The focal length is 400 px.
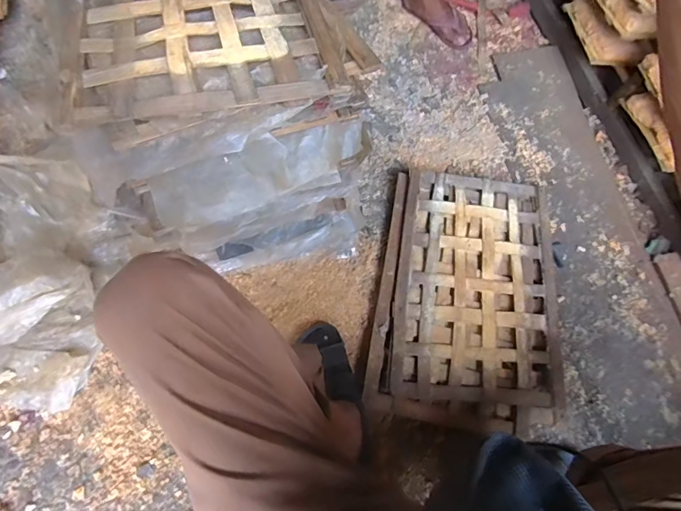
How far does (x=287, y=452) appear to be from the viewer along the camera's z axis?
1.392ft

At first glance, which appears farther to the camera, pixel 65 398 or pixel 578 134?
pixel 578 134

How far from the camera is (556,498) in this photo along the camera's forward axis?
1.266ft

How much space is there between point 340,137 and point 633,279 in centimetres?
76.3

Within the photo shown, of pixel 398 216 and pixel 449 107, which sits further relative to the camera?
pixel 449 107

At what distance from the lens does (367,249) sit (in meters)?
0.886

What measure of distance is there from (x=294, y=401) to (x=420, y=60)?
1.063 m

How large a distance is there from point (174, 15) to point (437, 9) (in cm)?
87.6

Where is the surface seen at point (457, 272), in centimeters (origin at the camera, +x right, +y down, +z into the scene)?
(25.2, 3.6, 85.5)

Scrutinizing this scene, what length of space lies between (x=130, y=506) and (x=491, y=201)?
0.935 metres

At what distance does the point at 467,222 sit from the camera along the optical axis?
2.955 feet

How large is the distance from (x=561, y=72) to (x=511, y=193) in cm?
43.9

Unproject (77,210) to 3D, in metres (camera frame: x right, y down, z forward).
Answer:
(-0.561, -0.095, 0.847)

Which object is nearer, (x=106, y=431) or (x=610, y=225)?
(x=106, y=431)

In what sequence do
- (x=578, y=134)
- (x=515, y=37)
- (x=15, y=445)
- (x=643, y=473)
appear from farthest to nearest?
1. (x=515, y=37)
2. (x=578, y=134)
3. (x=15, y=445)
4. (x=643, y=473)

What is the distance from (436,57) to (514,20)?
299 millimetres

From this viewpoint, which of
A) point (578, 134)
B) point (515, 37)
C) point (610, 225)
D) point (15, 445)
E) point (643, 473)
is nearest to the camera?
point (643, 473)

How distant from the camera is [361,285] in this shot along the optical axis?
0.856 metres

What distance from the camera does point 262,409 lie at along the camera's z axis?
41.1 centimetres

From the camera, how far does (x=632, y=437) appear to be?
783 millimetres

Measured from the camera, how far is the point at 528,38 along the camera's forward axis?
1.187m

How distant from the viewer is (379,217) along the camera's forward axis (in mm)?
926

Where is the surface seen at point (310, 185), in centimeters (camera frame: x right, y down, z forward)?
(-4.5, -10.5, 59.8)
